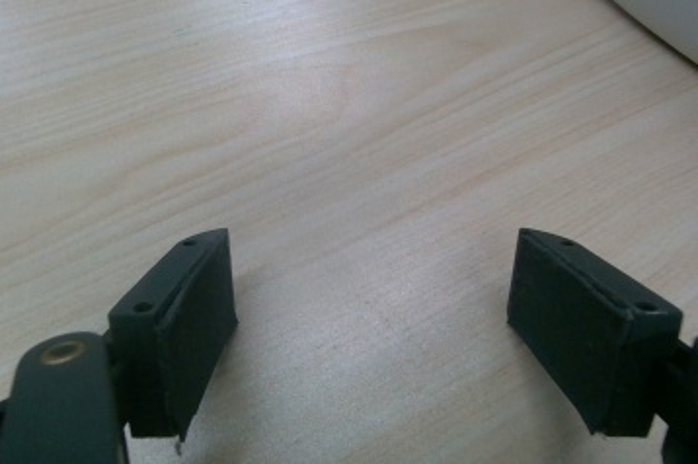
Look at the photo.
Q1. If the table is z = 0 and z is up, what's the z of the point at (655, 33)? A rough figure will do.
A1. 0 centimeters

